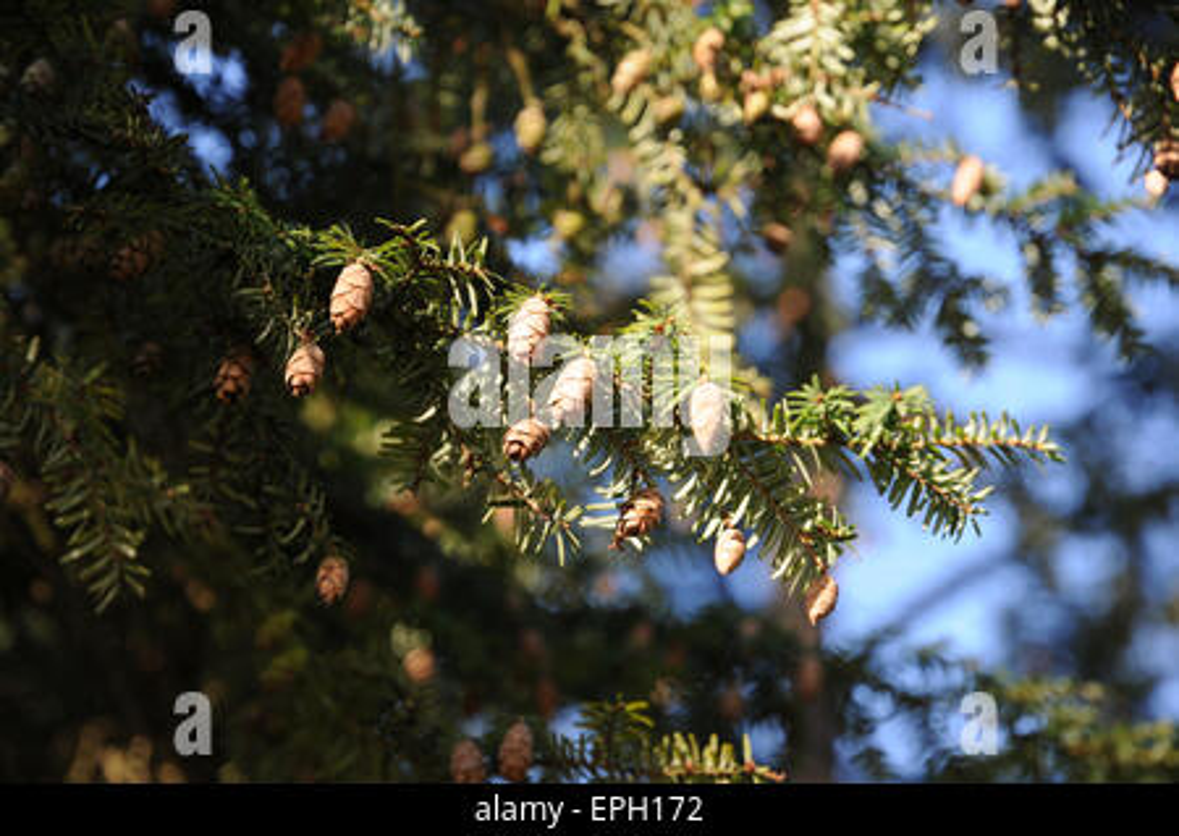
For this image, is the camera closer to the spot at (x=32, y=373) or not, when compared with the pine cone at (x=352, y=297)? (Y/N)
N
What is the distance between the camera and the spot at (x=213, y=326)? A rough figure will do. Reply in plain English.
Its depth is about 55 cm.
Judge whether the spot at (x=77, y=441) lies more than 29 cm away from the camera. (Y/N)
Y
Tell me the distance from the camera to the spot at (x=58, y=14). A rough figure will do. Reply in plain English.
That's 59 cm.
